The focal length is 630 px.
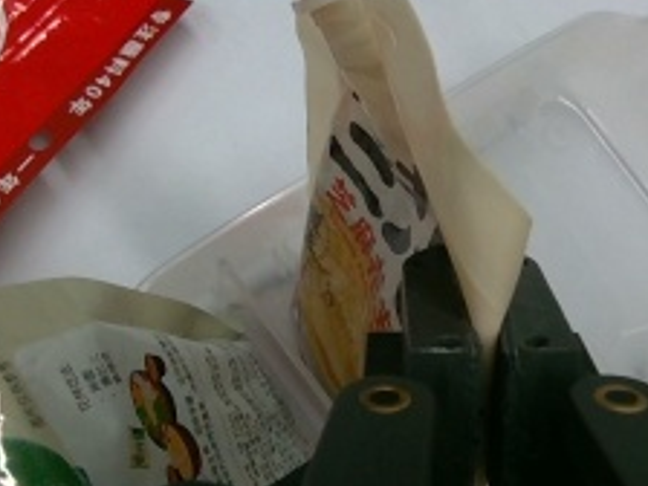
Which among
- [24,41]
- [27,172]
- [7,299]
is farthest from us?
[24,41]

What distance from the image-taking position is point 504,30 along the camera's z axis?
11.21 inches

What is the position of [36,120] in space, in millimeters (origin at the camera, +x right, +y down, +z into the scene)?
(-99, -43, 236)

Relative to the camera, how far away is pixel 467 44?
28.0 cm

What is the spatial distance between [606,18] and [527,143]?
0.199ft

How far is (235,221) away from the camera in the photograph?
0.243 meters

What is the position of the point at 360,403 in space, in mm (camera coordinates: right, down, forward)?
(4, 18, 69)

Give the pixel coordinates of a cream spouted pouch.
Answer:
(377, 154)

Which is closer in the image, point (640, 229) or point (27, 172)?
point (27, 172)

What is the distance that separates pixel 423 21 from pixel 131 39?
0.123m

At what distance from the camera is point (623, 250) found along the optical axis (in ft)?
0.854

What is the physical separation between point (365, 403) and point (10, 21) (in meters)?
0.242

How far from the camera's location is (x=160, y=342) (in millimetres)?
138

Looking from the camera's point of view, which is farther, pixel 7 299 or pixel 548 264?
pixel 548 264

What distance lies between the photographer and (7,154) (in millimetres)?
230

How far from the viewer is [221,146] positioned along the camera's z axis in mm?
253

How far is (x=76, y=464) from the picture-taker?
0.109 meters

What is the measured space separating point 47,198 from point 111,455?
150mm
